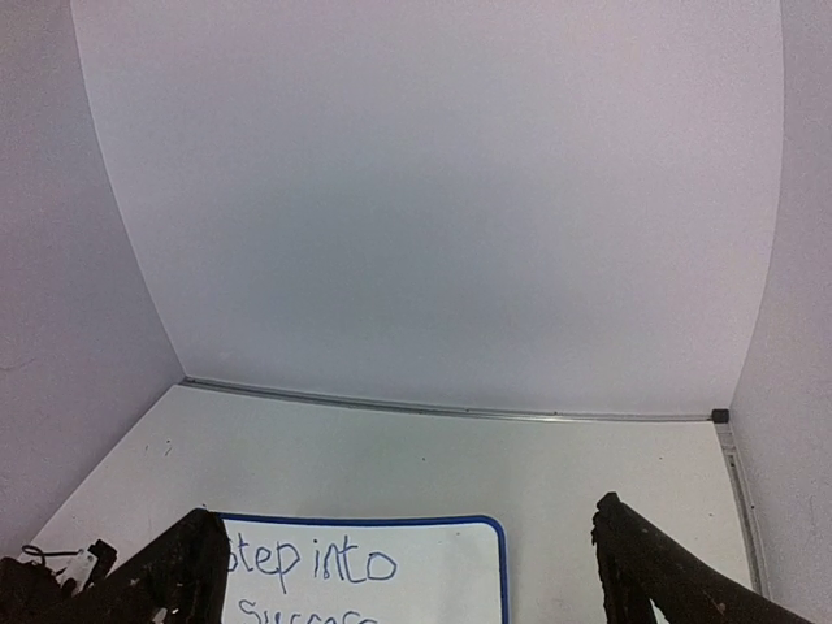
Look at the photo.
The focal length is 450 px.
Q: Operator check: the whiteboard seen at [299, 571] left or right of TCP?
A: Left
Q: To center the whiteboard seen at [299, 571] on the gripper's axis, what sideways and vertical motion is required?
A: 99 mm to the left; 282 mm down
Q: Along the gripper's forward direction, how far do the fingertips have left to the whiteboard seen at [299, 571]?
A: Approximately 152 mm
